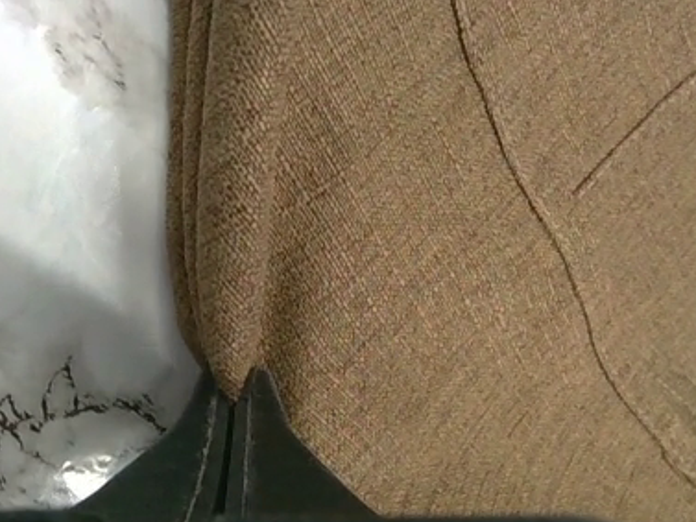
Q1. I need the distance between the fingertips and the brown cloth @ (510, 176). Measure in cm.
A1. Around 8.3cm.

